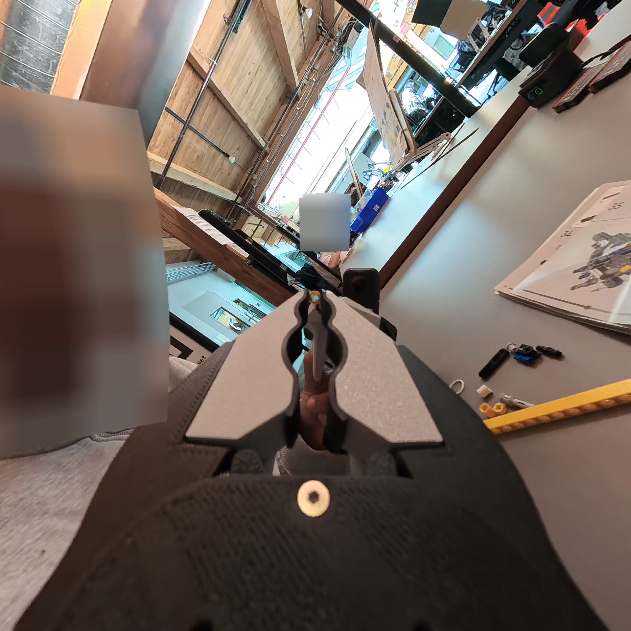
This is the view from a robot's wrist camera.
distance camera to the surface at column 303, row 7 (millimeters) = 4103
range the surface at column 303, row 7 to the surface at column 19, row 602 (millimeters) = 6319
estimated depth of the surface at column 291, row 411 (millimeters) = 71
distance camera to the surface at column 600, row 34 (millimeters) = 463
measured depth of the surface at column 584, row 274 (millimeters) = 197
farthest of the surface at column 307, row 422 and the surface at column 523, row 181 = surface at column 523, row 181
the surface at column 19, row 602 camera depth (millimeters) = 141
